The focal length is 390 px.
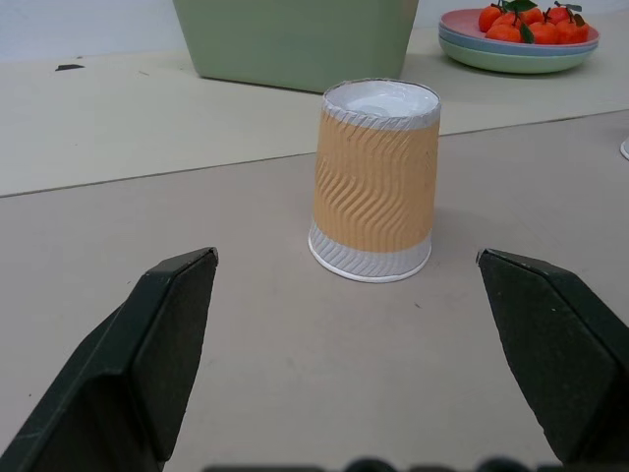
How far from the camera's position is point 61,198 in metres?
0.281

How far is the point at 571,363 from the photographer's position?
0.222 ft

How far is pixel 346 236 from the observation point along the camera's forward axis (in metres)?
0.197

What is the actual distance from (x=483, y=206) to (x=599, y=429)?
0.701 feet

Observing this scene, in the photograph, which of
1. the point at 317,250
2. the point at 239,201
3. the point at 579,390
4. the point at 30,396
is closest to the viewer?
the point at 579,390

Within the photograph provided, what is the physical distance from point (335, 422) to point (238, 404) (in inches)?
1.55

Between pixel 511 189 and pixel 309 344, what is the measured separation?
190 millimetres

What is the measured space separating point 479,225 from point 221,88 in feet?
1.135

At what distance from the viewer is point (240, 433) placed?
14.5cm

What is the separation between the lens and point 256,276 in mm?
215

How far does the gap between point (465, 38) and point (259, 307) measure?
44.1 centimetres

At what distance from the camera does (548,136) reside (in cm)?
34.1

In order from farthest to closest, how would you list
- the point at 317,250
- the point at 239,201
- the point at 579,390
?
the point at 239,201 > the point at 317,250 > the point at 579,390

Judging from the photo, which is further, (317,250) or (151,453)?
(317,250)

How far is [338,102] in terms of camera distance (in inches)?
7.05

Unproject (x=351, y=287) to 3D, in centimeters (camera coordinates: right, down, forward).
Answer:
(1.9, 2.7, 20.7)

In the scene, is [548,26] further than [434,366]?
Yes

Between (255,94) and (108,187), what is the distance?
8.24 inches

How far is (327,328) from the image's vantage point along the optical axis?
18.6cm

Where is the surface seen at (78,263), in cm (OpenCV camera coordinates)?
(-13.8, 1.5, 22.5)

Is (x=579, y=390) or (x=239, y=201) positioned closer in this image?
(x=579, y=390)

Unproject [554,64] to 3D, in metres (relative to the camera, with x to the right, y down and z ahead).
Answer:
(0.280, -0.203, 0.453)

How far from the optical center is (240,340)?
18.1 centimetres
